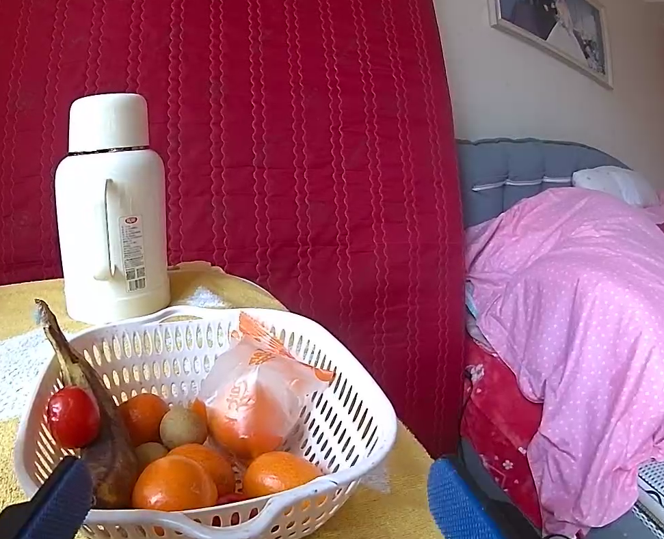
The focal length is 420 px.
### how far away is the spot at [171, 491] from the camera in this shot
About 13.3 centimetres

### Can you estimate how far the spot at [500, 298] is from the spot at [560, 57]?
About 159.6 centimetres

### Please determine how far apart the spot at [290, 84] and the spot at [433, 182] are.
About 46.5 centimetres

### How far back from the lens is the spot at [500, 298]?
About 118.2 centimetres

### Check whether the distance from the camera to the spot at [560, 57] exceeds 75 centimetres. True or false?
True

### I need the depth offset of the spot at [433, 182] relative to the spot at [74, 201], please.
About 79.6 centimetres

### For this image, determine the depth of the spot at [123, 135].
About 37.5 centimetres

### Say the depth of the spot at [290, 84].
About 100.3 centimetres

